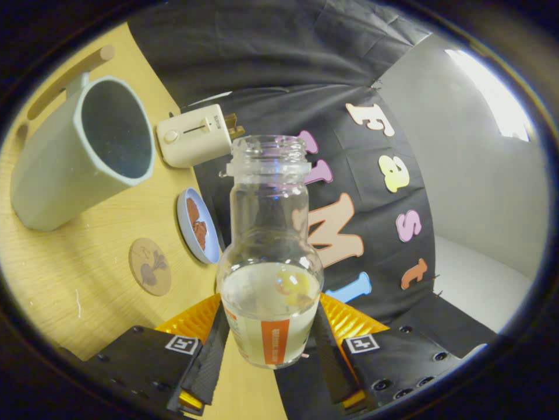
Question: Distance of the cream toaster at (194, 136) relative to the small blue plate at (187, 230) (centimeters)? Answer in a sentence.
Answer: The straight-line distance between the small blue plate at (187, 230) and the cream toaster at (194, 136) is 22.2 cm.

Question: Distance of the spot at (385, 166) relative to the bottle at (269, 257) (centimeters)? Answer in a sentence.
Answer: The straight-line distance between the bottle at (269, 257) and the spot at (385, 166) is 120.9 cm.

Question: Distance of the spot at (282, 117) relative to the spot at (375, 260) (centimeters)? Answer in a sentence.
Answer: The straight-line distance between the spot at (375, 260) and the spot at (282, 117) is 101.6 cm.

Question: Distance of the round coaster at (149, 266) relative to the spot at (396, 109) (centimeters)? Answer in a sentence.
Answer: The straight-line distance between the spot at (396, 109) and the round coaster at (149, 266) is 182.0 cm.

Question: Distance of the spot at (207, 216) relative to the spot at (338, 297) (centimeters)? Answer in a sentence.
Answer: The straight-line distance between the spot at (338, 297) and the spot at (207, 216) is 78.4 cm.

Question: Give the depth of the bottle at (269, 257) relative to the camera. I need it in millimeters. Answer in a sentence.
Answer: The bottle at (269, 257) appears at a camera distance of 89 mm.

